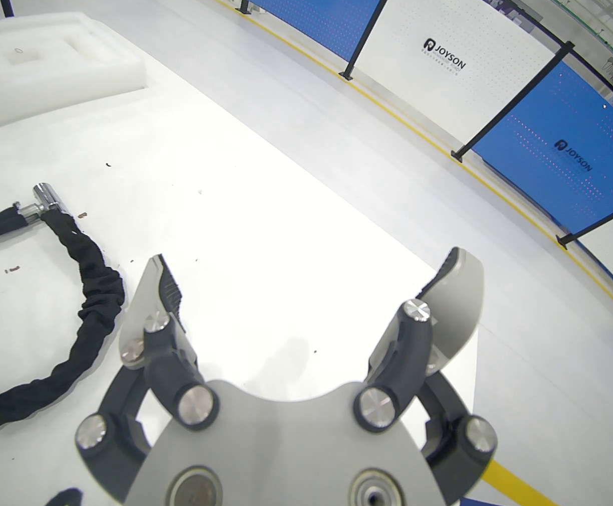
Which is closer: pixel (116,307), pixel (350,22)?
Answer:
pixel (116,307)
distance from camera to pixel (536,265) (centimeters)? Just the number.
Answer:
195.3
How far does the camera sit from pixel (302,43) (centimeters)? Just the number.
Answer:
244.4
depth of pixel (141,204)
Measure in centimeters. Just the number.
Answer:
28.0
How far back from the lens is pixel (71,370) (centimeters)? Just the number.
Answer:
17.3
